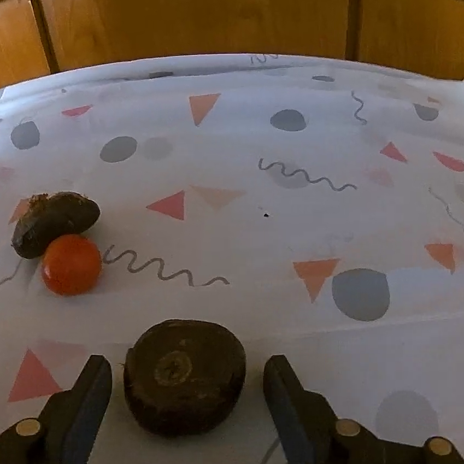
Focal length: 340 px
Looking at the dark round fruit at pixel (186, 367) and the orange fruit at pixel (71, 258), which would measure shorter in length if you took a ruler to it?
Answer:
the orange fruit
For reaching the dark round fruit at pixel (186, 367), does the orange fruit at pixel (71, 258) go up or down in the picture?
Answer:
down
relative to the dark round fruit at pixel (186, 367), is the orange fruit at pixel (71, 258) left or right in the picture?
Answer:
left
